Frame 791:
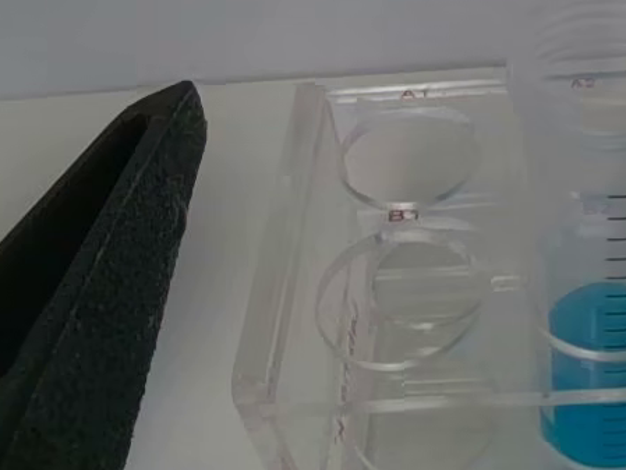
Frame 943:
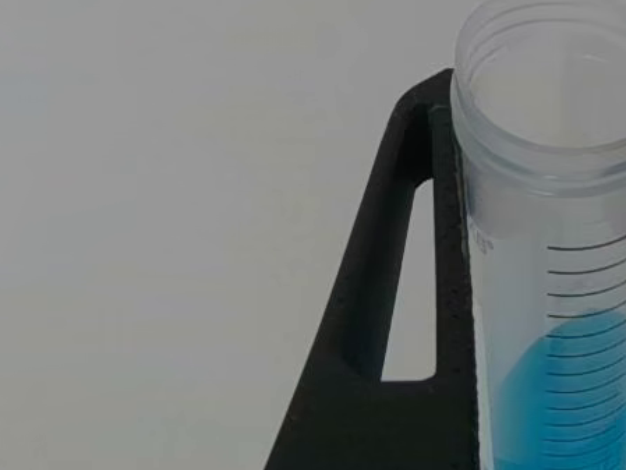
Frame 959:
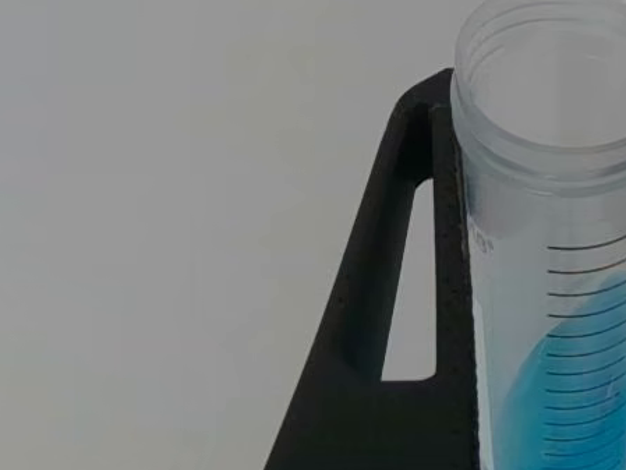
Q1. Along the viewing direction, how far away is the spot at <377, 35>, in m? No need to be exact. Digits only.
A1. 0.35

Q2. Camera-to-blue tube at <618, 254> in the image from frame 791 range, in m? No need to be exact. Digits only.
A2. 0.14

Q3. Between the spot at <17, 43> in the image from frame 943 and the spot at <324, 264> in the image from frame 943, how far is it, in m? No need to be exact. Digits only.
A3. 0.13

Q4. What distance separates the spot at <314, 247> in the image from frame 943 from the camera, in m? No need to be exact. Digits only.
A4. 0.34

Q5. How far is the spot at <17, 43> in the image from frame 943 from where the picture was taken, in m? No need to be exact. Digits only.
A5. 0.32

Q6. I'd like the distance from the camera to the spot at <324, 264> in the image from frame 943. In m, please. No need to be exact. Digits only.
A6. 0.35

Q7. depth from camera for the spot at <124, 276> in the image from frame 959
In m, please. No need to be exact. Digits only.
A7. 0.35

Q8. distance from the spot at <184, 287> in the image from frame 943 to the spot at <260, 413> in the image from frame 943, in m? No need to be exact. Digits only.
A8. 0.06

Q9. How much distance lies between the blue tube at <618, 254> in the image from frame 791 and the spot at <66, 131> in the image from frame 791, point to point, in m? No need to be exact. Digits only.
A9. 0.25

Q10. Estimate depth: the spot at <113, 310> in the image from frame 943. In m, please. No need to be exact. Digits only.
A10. 0.34

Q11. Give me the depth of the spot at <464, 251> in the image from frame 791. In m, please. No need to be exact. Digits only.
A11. 0.21

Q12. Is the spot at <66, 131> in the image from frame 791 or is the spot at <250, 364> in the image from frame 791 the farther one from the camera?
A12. spot at <66, 131> in the image from frame 791

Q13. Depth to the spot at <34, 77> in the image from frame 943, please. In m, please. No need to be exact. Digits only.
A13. 0.32

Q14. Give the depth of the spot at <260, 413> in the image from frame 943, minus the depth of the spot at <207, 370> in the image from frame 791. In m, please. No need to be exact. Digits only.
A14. 0.08

